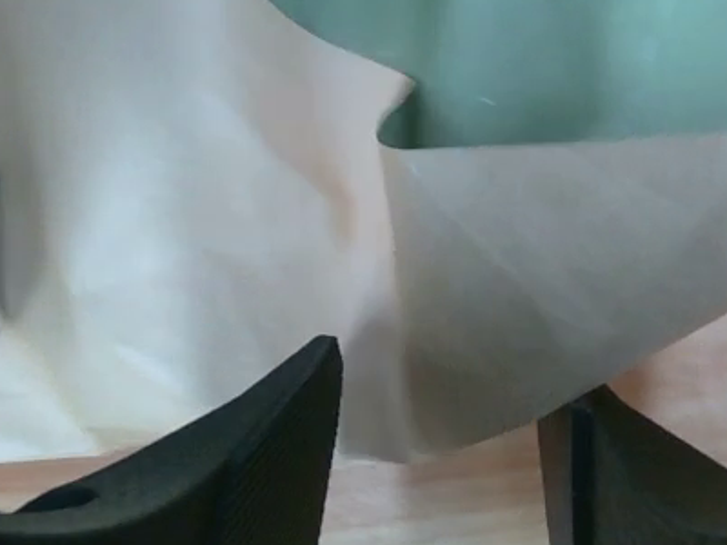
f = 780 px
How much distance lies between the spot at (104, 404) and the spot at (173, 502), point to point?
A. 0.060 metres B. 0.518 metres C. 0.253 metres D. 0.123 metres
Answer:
D
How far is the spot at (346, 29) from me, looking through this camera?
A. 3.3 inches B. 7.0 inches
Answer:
B
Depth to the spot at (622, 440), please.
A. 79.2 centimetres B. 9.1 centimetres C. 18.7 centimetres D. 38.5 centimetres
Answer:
B
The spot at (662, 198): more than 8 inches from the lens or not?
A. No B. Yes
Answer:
A
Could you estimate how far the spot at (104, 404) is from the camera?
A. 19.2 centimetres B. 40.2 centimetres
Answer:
A
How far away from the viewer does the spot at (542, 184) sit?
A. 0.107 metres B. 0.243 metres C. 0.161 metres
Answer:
C
